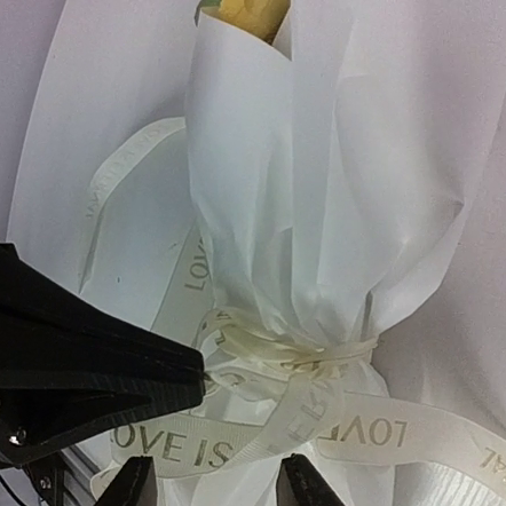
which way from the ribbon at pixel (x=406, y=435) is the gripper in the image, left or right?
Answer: left
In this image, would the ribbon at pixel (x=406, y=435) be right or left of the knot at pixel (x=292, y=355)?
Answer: right
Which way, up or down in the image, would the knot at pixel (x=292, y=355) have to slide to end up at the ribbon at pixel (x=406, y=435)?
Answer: down
